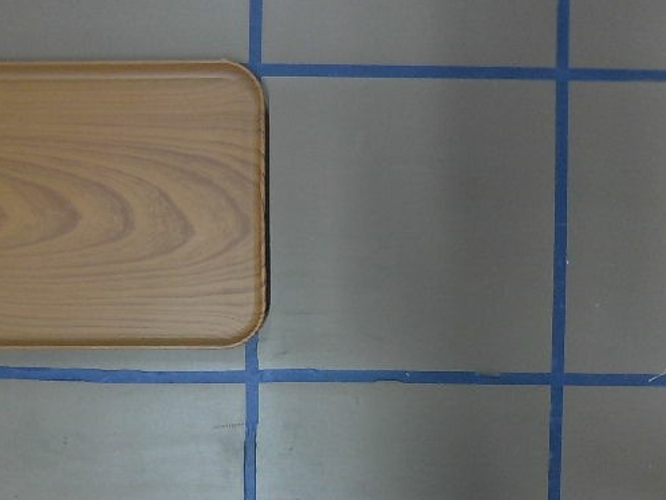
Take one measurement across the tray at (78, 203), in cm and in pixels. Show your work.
Actual size ≈ 22.2 cm
Edge pixels: (77, 63), (77, 345)
Apparent size = 345 - 63 = 282 px
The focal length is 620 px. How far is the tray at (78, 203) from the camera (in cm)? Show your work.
Depth = focal length * actual size / apparent size = 620 * 22.2 / 282 = 48.8 cm
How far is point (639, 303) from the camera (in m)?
0.494
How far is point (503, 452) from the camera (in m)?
0.496
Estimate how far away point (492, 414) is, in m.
0.495
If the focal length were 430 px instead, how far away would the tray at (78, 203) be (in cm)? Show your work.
Depth = focal length * actual size / apparent size = 430 * 22.2 / 282 = 33.9 cm
